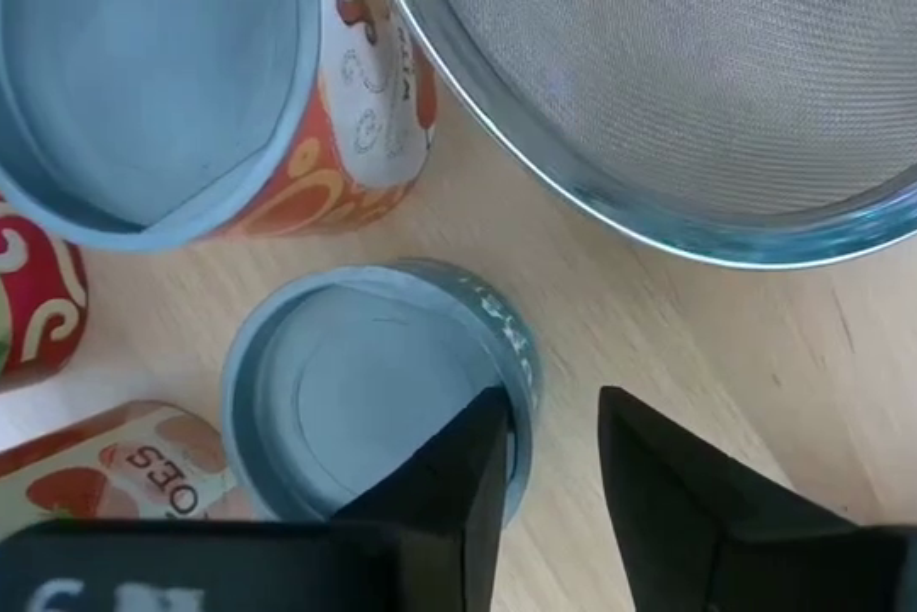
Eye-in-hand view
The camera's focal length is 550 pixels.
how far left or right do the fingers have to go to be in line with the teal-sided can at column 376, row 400 36mm to the left or so.
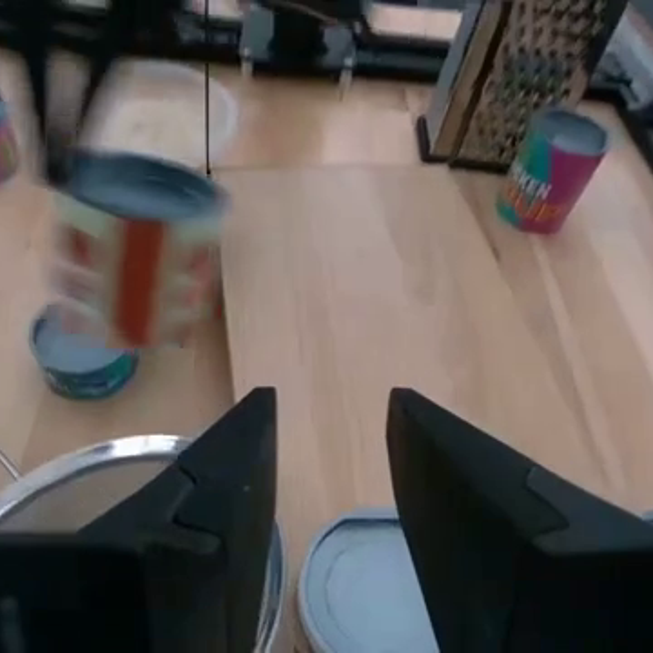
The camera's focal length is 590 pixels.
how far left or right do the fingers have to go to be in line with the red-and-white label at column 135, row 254 62mm to the left or so.
